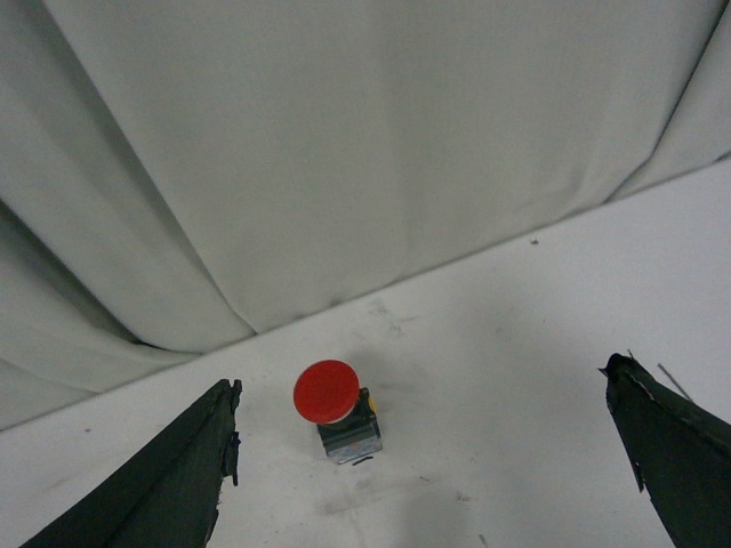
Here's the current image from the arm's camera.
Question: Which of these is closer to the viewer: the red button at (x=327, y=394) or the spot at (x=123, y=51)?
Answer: the spot at (x=123, y=51)

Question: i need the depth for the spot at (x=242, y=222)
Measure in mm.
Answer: 259 mm

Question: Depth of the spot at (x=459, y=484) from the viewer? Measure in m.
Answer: 0.276 m

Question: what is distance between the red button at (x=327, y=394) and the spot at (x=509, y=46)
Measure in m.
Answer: 0.208 m

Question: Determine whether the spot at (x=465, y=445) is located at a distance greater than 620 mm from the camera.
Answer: no

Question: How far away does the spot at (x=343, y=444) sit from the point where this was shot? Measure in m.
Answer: 0.277 m

